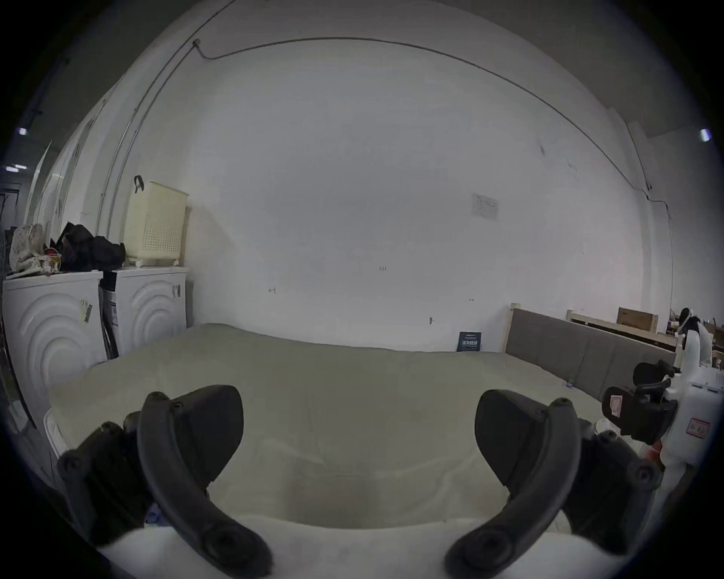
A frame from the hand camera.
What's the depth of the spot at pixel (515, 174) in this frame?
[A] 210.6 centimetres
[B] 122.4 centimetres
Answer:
B
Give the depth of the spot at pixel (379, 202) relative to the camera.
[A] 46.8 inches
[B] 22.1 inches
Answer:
A
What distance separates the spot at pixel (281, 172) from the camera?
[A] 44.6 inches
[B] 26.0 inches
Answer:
A
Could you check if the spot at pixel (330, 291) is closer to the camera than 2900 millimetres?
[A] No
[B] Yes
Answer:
B
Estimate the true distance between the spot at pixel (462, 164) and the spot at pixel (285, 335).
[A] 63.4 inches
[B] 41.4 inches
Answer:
A
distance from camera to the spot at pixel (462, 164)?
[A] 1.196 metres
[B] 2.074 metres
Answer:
A
